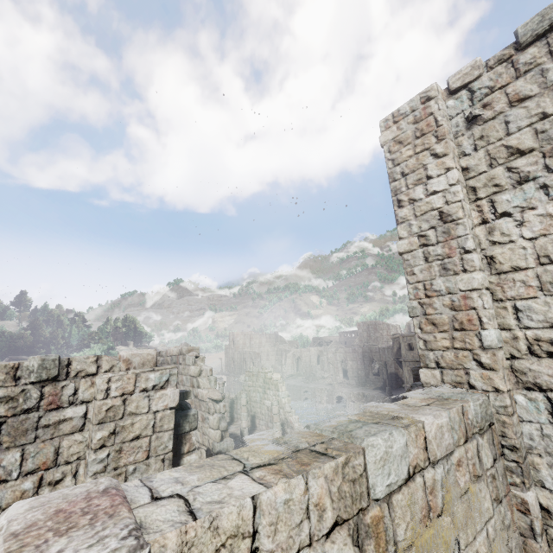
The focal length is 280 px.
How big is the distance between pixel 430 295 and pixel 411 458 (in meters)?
3.39

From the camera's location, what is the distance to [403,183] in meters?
5.99

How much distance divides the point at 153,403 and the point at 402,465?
4133mm

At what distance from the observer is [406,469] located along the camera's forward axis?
261 centimetres

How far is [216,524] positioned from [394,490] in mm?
1771

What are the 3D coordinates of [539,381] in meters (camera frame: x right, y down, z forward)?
(4.10, 1.64, 4.31)

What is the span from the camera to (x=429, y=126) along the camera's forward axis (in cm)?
568

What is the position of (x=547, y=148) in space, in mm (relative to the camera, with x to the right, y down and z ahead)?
(4374, -2072, 4465)

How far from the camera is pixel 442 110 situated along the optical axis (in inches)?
218

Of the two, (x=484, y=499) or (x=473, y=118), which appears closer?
(x=484, y=499)

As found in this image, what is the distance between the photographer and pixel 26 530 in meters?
1.38

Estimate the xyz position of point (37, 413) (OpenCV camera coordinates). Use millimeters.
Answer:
(-3568, 2045, 4129)

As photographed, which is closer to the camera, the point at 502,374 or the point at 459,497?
the point at 459,497

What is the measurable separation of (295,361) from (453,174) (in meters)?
72.6

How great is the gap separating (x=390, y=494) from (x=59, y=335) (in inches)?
3521

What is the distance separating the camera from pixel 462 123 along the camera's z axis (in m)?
5.50

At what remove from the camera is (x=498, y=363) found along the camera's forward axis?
447 centimetres

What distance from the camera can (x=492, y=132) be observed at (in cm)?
509

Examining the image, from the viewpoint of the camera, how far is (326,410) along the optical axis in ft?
136

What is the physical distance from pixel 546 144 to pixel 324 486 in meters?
5.97

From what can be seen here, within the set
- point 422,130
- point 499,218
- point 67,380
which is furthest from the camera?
point 422,130

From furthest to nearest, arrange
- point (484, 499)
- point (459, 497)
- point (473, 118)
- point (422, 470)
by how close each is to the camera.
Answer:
point (473, 118)
point (484, 499)
point (459, 497)
point (422, 470)

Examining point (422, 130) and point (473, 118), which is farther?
point (422, 130)
